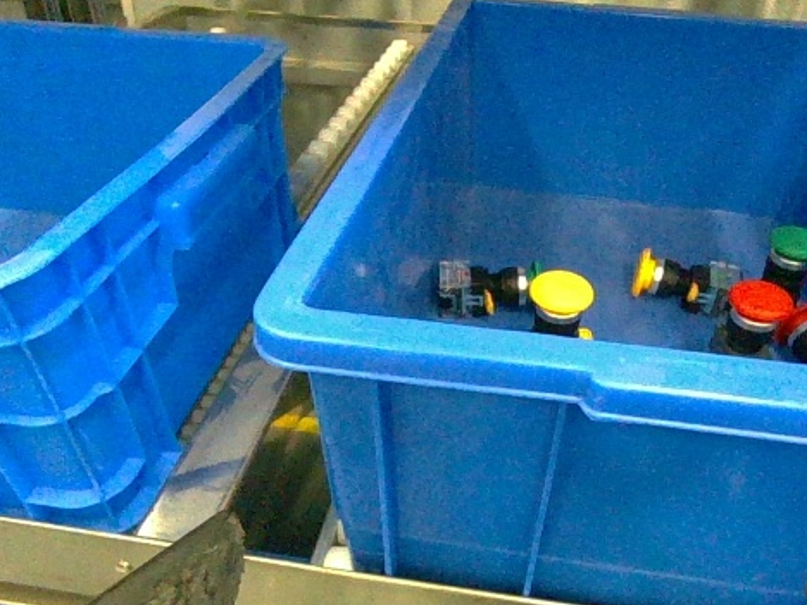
If this photo were mirrored left to right, would the part of the box at [637, 471] end up on the right half?
no
Should the gripper head right in the camera's view if it wants to get sideways closer to the red button at [759, 300]?
yes
Suppose a robot drags the red button at [759, 300] a little to the left. Relative to the image, is that away from the centre or toward the centre?
toward the centre
If the yellow button at [559, 292] were removed, would the number of items to the right of the gripper, from the camera's view, go down?
yes
If a tool sits on the right side of the yellow button at [559, 292] in the camera's view and pushes it sideways, will the yellow button at [559, 292] move away from the gripper?
no
